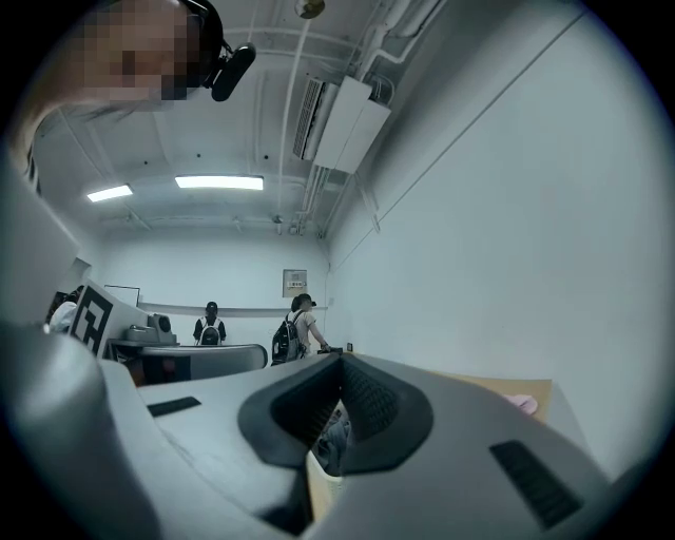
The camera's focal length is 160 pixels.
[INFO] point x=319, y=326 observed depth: 298.1 cm.
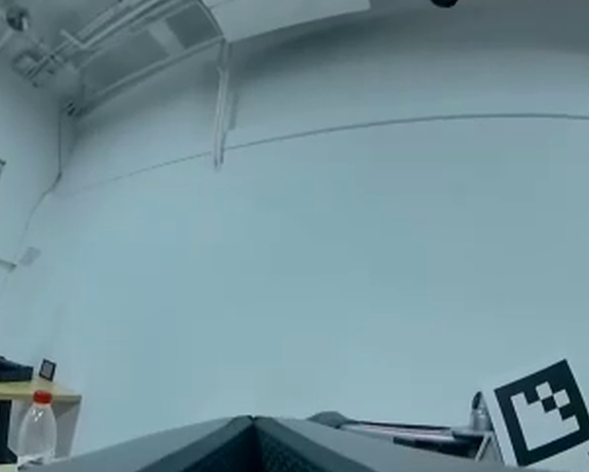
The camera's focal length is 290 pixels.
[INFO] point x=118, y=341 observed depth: 129.8 cm.
